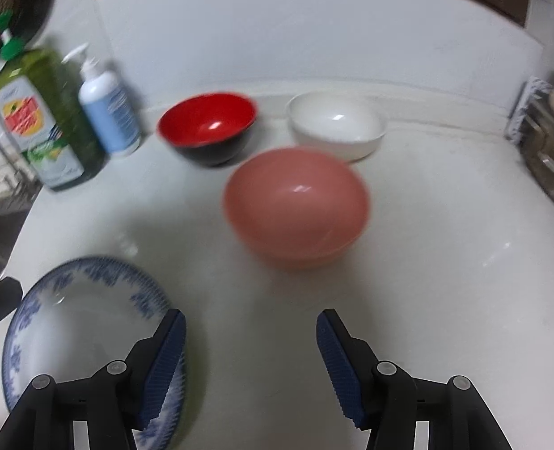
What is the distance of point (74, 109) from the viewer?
268mm

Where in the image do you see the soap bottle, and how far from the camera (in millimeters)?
[46,120], 234 millimeters

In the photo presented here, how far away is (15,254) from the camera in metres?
0.258

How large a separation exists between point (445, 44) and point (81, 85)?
1.767 feet

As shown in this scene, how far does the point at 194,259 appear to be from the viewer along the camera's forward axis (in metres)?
0.257

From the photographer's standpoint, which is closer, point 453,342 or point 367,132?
point 453,342

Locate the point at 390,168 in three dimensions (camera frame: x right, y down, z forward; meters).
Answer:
(0.149, -0.075, 0.335)

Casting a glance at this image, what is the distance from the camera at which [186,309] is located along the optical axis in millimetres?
226

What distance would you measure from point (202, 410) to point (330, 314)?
0.151 m

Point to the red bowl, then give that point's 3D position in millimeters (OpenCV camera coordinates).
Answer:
[209,127], at (-88, -132, 346)

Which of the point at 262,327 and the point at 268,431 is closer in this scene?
the point at 268,431

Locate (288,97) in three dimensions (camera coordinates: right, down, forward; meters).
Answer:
(0.019, -0.187, 0.373)

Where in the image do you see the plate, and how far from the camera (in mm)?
(82,335), 197 mm

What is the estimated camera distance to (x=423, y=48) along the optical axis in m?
0.313

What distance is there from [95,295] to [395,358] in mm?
278

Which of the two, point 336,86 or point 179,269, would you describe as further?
point 336,86

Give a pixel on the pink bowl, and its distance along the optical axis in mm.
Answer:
(296, 205), 277 mm

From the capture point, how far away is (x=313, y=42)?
1.040ft

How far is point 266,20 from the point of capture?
0.944 ft

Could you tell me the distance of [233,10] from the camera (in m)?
0.271

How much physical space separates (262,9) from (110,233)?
1.106 feet
